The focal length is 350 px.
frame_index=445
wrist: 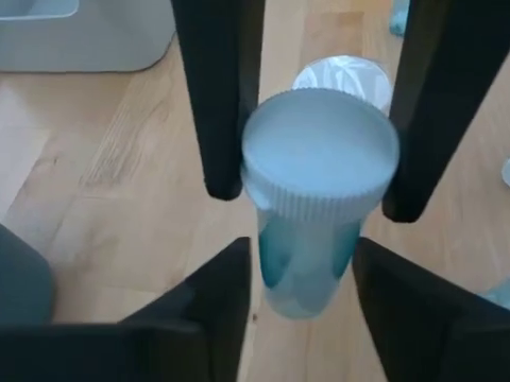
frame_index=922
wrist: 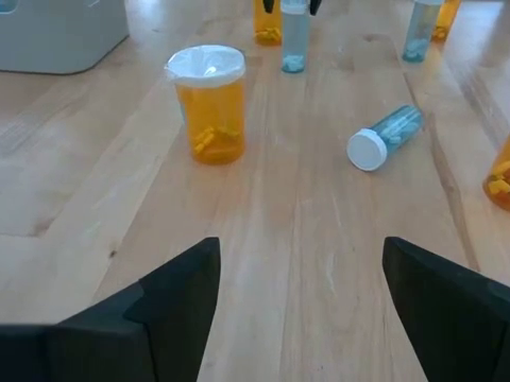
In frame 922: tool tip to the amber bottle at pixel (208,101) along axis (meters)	0.109
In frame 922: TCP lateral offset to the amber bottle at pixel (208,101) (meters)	left by 0.048
